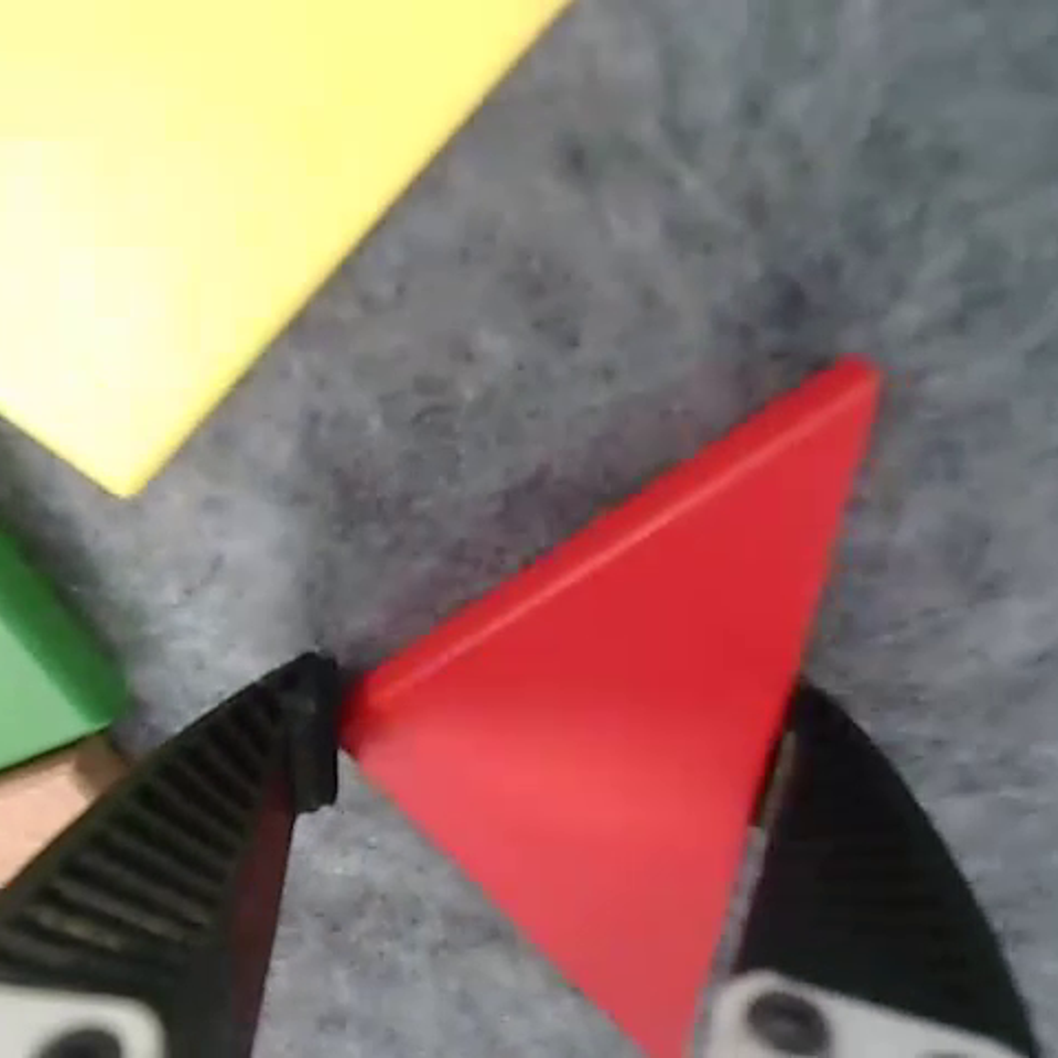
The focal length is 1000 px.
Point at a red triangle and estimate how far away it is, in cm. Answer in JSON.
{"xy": [576, 732], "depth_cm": 11.2}
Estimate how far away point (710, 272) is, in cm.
9.0
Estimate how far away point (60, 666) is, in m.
0.111
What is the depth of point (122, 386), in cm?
9.7
